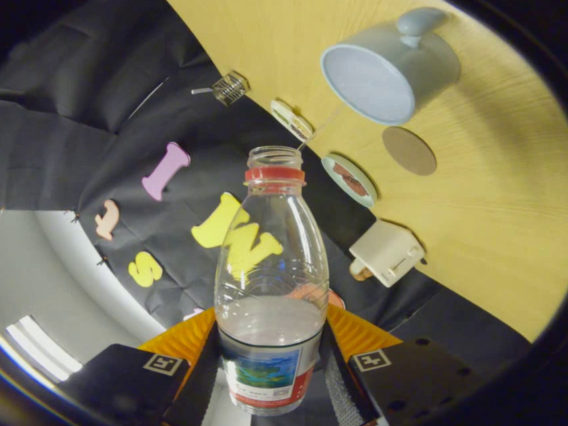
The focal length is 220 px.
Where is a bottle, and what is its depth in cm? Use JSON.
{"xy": [271, 294], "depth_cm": 9.2}
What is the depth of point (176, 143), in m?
0.875
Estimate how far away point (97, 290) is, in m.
1.295
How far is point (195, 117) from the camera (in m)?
0.835
